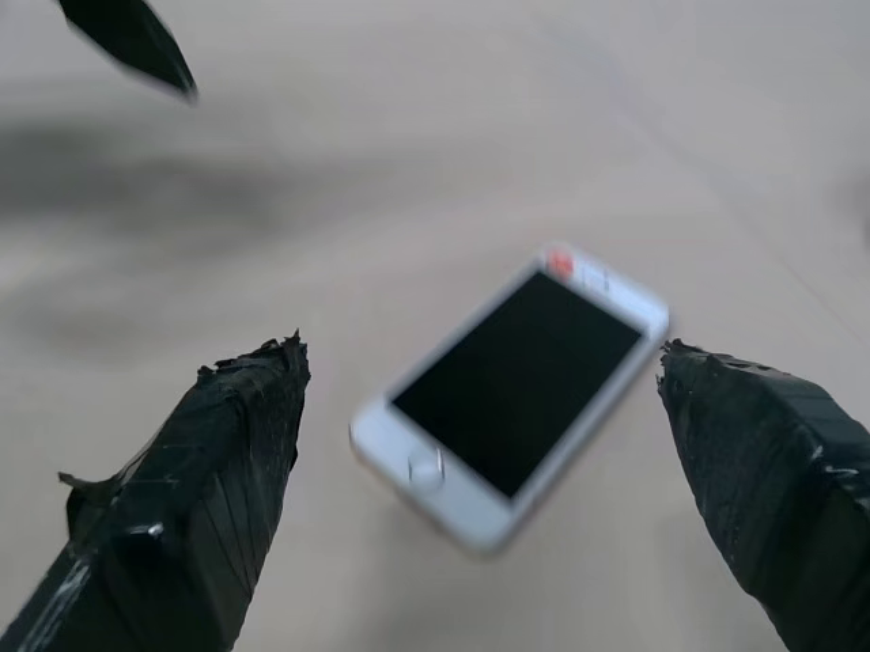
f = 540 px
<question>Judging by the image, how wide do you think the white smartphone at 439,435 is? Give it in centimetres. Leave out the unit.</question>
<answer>5.4</answer>
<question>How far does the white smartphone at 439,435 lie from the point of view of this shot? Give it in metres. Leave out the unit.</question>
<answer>0.157</answer>
